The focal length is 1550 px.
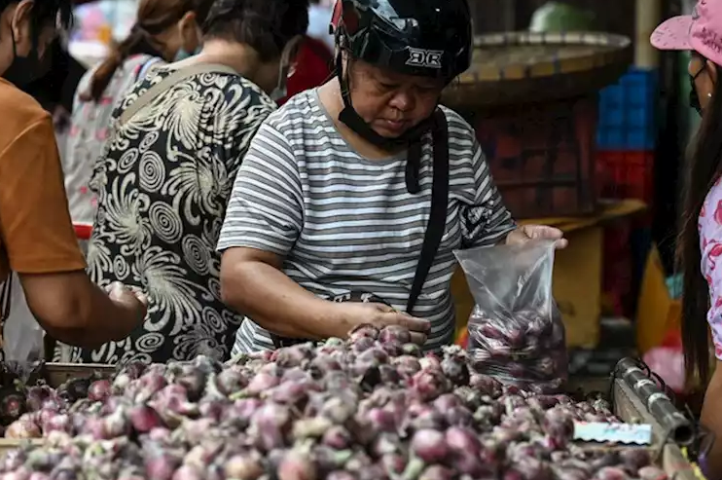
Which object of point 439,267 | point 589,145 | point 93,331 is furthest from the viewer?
point 589,145

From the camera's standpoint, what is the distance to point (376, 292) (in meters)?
3.42

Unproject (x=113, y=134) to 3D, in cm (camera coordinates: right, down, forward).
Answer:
(-69, -29, 429)

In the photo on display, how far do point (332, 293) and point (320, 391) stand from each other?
92 cm

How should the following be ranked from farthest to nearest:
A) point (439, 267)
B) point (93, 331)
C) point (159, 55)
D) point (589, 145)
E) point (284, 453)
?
1. point (589, 145)
2. point (159, 55)
3. point (439, 267)
4. point (93, 331)
5. point (284, 453)

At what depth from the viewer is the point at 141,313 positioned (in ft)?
10.6

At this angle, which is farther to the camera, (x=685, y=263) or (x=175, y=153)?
(x=175, y=153)

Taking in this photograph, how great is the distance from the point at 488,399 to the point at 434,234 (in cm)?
78

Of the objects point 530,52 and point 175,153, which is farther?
point 530,52

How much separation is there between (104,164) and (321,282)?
1059mm

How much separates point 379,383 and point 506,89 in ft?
13.8

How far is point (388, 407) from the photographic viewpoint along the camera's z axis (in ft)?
7.92

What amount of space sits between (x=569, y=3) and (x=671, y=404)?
10.9 metres

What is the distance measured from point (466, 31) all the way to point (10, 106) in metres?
1.01

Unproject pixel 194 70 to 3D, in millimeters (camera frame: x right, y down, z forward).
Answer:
(-456, -462, 4229)

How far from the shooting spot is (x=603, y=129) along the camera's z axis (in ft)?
27.5

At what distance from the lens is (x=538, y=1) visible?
15727mm

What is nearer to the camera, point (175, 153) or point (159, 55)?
point (175, 153)

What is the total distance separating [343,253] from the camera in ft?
11.1

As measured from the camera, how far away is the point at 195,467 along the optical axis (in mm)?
2302

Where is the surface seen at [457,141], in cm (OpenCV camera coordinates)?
(22, -23, 357)

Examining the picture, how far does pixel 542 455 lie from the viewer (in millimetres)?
2453

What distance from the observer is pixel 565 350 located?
3.40 meters
